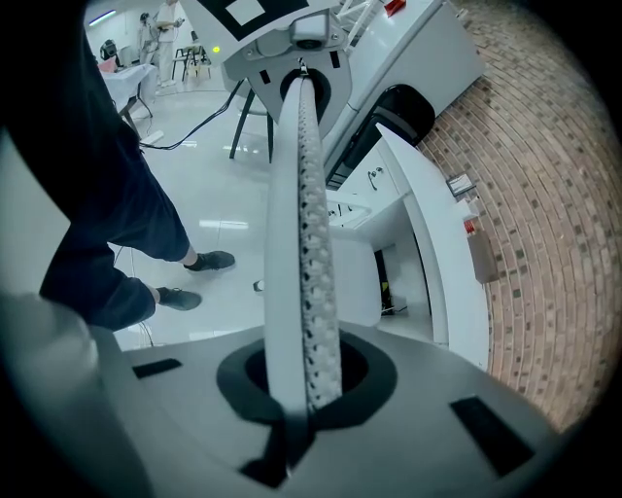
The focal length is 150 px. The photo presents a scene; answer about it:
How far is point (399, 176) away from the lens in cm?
46.6

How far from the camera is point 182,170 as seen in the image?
0.803m

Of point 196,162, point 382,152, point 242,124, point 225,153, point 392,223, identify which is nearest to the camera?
point 382,152

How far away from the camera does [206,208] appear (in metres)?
0.801

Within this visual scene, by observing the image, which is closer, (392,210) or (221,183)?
(392,210)

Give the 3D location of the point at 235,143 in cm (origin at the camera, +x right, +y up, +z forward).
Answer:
(-54.1, 75.9, 87.1)

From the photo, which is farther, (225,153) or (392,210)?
(225,153)

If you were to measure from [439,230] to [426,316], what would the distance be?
23.83 inches

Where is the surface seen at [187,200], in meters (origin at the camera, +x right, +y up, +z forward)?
(-0.798, 0.302, 0.765)

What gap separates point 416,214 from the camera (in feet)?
1.377

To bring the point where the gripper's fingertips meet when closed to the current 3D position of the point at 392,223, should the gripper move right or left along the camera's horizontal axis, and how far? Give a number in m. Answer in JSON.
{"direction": "right", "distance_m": 0.415}

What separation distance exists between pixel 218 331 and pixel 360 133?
1347 mm

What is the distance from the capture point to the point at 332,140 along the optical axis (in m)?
0.828

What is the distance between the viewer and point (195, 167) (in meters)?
0.851

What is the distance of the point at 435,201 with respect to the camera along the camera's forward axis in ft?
1.385

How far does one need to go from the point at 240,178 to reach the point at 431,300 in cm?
124.5

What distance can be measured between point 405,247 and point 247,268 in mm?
979

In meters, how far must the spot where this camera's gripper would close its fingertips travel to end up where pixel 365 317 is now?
0.468

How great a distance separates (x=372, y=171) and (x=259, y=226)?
0.705 meters

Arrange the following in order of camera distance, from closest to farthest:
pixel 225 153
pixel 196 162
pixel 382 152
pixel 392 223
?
1. pixel 382 152
2. pixel 392 223
3. pixel 196 162
4. pixel 225 153

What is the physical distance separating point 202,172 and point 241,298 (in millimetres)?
927

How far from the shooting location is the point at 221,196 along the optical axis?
86.0cm

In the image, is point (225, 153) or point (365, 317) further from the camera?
point (225, 153)

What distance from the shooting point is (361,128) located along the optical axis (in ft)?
2.301

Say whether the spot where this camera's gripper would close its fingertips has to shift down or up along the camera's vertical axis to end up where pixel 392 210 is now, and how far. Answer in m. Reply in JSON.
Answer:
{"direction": "up", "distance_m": 0.206}

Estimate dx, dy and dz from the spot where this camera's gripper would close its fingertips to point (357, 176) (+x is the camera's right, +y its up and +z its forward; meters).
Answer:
(0.254, 0.422, 0.594)

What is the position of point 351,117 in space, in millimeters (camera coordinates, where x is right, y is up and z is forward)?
(238, 745, 658)
